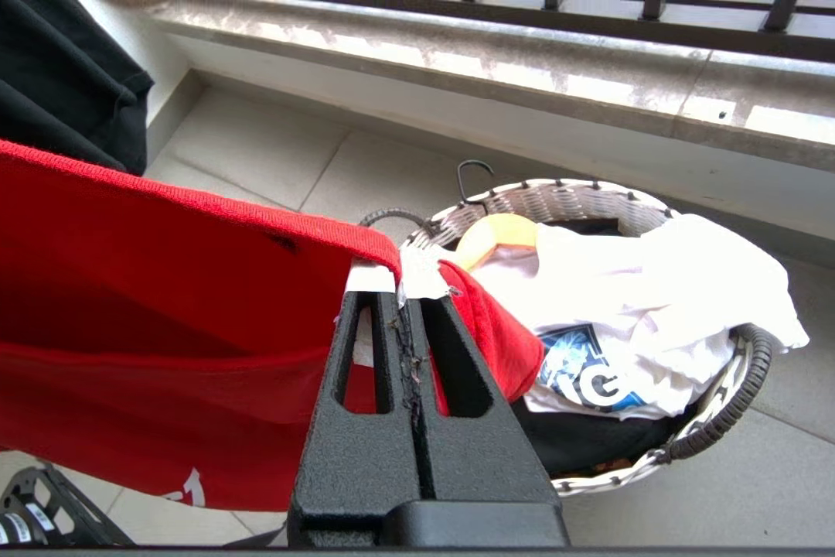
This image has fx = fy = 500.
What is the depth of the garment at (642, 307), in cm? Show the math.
True size: about 17.9 cm
Opposite edges: (613, 237), (684, 408)
Size in the image = sqrt((684 - 613)^2 + (408 - 237)^2) = 185 px
Distance from the camera = focal length * true size / size in the image = 500 * 17.9 / 185 = 48.4 cm
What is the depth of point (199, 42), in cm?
126.1
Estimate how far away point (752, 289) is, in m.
0.443
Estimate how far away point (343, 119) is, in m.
1.213
